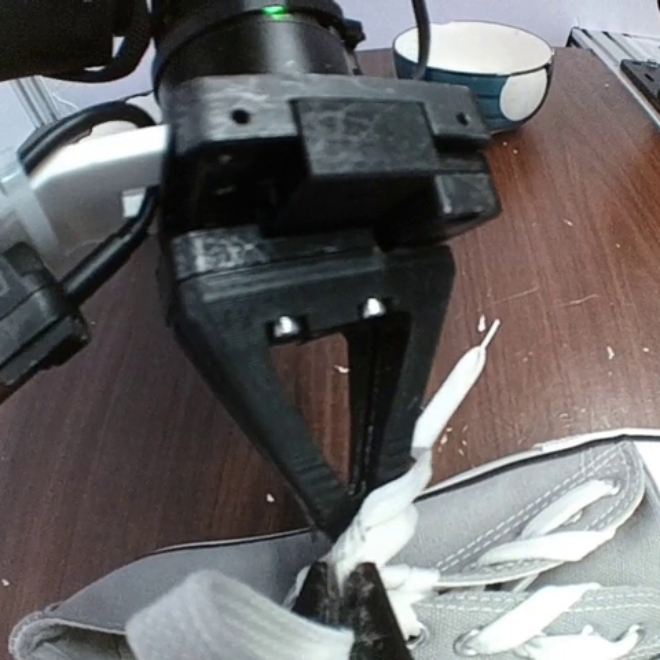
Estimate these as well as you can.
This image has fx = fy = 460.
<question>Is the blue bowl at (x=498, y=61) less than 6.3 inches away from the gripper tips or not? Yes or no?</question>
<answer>no</answer>
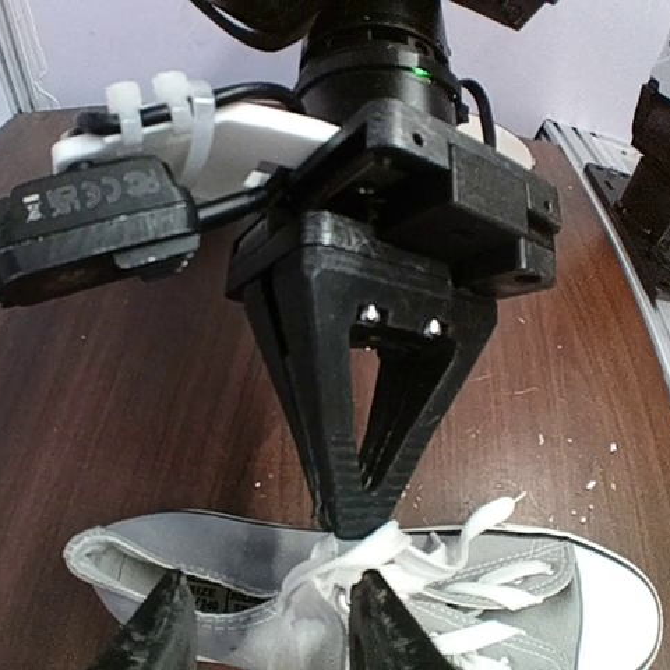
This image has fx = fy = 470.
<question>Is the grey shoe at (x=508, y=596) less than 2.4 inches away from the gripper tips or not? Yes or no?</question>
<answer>no</answer>
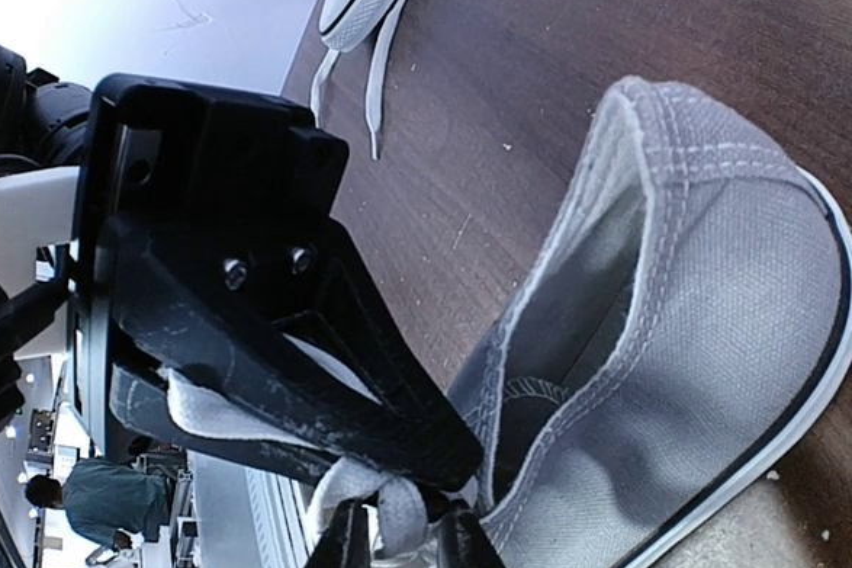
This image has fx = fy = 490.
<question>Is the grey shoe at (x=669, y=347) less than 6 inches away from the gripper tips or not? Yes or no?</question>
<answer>yes</answer>
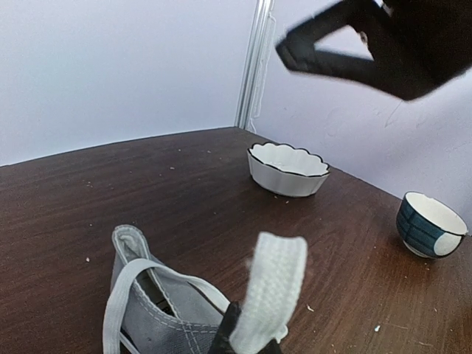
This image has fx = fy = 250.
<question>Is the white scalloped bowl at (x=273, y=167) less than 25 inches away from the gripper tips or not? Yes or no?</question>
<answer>yes</answer>
